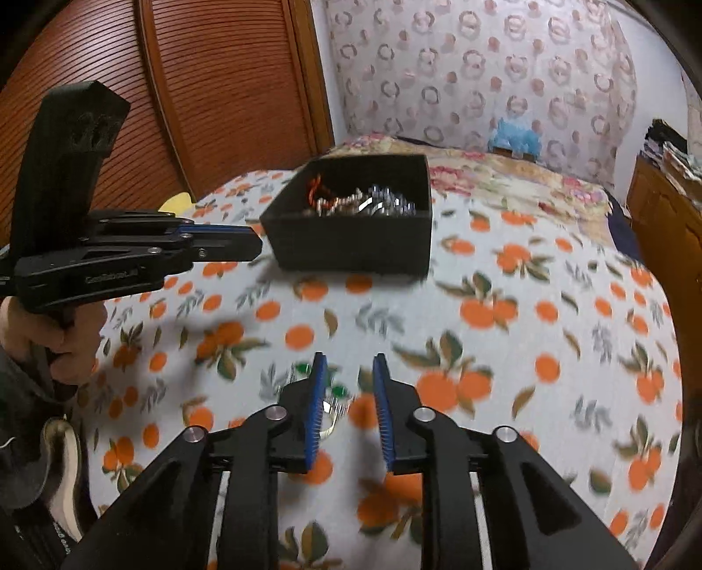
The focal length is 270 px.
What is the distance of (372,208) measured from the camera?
23.2 centimetres

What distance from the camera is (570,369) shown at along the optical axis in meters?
0.13

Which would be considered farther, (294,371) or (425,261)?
(425,261)

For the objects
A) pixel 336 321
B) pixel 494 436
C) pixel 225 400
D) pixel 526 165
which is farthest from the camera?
pixel 526 165

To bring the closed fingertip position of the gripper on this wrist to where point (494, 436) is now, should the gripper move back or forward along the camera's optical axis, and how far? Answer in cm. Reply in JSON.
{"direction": "back", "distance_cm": 6.6}

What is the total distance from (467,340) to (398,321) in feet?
0.16

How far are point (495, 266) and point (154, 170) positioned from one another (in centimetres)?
99.4

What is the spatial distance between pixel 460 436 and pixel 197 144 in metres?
1.05

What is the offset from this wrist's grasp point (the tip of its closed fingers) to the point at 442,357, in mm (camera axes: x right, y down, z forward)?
(56, 1, 28)

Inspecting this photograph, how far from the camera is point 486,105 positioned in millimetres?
1345

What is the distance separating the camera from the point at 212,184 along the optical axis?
33.72 inches

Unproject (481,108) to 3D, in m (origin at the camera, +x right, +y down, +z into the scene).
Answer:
(0.925, -1.313, 1.379)

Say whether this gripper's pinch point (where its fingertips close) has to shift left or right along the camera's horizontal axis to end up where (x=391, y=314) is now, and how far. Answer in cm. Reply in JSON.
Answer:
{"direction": "right", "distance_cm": 2.8}

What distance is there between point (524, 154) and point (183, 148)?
187.5 centimetres

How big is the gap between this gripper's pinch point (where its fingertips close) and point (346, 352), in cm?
4.1

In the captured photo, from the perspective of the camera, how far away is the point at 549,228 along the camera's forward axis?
0.22 m

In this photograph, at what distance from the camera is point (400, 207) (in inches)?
8.76

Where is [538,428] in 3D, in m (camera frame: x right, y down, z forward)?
(0.108, 0.075, 0.113)

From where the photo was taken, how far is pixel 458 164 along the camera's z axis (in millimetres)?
1046

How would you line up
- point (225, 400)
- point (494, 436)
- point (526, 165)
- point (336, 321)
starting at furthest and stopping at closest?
point (526, 165) → point (336, 321) → point (225, 400) → point (494, 436)

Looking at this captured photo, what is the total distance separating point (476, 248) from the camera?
0.22m

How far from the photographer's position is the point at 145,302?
9.48 inches

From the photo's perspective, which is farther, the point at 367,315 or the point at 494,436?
the point at 367,315

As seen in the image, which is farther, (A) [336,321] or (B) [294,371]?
(A) [336,321]

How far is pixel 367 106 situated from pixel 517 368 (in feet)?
7.48

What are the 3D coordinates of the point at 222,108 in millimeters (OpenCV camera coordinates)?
(-476, -700, 749)

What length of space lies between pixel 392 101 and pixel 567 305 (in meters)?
2.13
